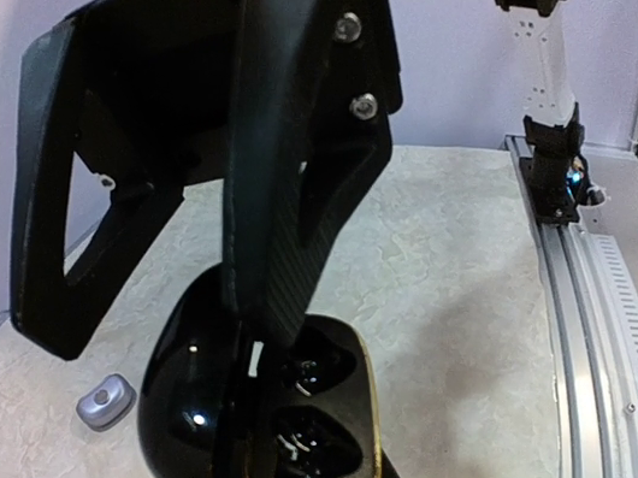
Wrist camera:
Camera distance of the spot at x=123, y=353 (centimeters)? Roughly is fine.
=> Around 42cm
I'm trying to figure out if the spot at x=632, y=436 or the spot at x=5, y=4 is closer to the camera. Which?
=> The spot at x=632, y=436
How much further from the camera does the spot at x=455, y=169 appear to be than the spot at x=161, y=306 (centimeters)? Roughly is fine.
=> Around 20cm
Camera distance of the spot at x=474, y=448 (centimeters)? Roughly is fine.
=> Around 29cm
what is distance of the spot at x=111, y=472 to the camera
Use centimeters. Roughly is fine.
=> Around 30cm
